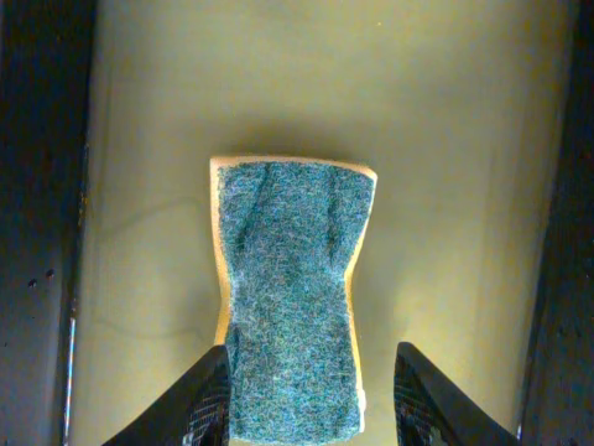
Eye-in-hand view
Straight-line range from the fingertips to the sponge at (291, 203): 5 cm.
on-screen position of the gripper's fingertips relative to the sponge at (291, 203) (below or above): Below.
